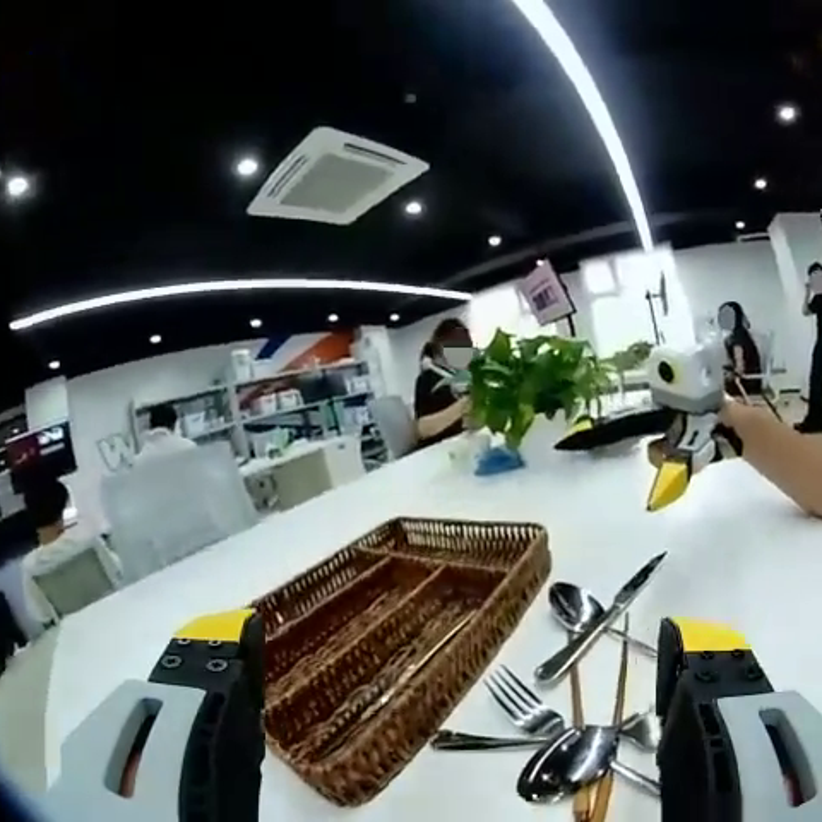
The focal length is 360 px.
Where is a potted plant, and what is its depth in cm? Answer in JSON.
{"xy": [533, 377], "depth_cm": 70.7}
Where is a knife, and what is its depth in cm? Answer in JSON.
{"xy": [567, 658], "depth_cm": 23.8}
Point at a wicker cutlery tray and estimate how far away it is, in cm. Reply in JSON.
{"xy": [350, 624], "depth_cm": 33.9}
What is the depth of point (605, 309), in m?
4.288
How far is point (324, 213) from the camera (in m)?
2.026
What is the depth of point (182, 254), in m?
1.960
